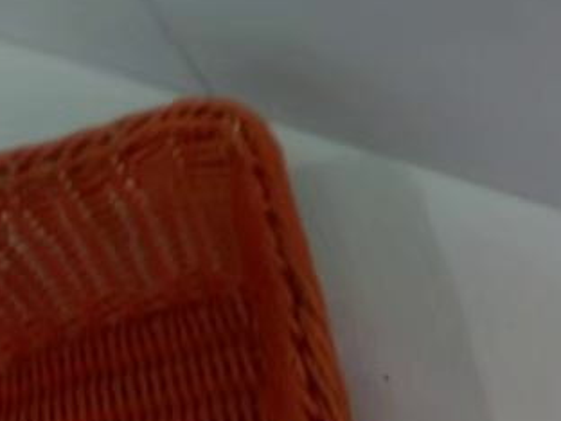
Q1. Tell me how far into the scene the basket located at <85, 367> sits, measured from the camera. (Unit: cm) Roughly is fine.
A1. 45

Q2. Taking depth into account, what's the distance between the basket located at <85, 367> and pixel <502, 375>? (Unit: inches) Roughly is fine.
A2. 7

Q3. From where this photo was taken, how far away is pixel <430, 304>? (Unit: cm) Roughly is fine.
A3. 42

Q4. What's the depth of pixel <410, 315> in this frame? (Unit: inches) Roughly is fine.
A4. 17

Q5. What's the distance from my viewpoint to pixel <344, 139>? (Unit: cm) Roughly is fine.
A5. 47

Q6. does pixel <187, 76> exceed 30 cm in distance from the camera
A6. yes

